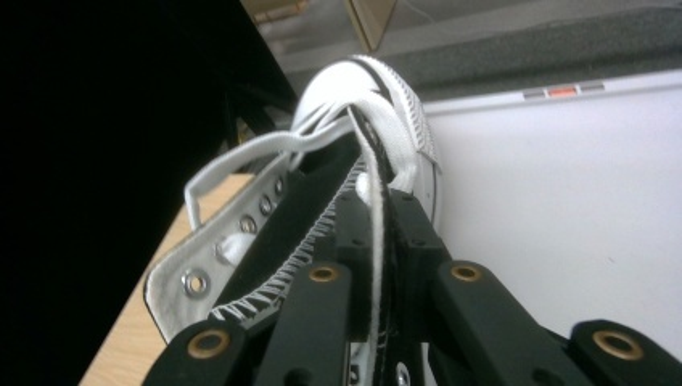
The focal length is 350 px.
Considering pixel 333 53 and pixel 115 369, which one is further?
pixel 333 53

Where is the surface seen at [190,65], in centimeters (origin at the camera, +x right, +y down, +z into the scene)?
(-51.0, -43.5, 118.5)

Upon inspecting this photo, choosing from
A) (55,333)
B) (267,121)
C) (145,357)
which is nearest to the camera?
(145,357)

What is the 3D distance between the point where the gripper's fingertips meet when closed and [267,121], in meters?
1.475

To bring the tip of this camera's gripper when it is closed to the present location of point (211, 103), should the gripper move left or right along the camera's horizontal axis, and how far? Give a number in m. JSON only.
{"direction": "left", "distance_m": 0.491}

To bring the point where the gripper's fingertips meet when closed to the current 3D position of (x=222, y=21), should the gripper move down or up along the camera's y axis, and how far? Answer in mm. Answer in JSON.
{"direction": "up", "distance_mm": 570}

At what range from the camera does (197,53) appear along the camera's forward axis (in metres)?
1.202

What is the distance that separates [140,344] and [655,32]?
62.80 inches

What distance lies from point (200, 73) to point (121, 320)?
0.980 meters

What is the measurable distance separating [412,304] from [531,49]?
1.506 meters

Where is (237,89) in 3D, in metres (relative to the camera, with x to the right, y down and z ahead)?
(-0.405, -0.407, 1.373)

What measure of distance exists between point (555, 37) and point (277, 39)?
4.718 feet

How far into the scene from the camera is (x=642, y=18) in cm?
116.5

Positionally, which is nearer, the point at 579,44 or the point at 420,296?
the point at 420,296

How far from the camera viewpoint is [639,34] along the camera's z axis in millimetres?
1138

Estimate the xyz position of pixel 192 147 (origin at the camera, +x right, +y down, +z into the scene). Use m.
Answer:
(-0.525, -0.162, 1.237)

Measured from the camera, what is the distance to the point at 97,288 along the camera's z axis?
936 millimetres

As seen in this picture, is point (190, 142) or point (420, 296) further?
point (190, 142)

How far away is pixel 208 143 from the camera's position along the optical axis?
1.311 metres

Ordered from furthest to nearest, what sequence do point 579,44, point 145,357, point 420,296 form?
point 579,44, point 145,357, point 420,296

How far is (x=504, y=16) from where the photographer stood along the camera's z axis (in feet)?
4.736

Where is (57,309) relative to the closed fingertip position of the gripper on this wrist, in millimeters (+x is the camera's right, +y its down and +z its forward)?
(-706, 281, 741)

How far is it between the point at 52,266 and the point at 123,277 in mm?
184

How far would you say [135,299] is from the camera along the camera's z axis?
1.600 ft

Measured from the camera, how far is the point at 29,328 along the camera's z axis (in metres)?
0.809

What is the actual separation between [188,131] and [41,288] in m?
0.614

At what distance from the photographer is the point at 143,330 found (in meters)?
0.450
